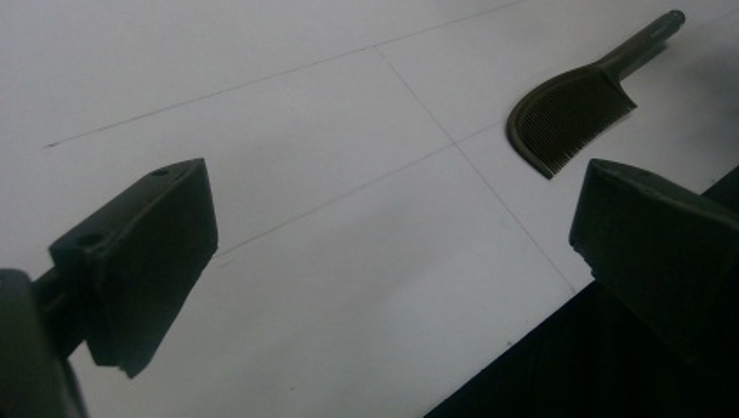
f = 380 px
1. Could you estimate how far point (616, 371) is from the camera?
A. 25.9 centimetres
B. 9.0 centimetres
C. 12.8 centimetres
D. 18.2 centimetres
D
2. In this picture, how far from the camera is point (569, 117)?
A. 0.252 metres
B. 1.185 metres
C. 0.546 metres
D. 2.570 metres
A
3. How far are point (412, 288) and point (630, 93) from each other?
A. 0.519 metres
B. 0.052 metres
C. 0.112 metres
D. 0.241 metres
D
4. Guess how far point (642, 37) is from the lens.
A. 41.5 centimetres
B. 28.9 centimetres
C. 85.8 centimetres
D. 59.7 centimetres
B
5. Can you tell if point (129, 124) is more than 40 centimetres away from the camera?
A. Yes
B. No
B
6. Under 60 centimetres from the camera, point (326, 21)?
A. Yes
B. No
A
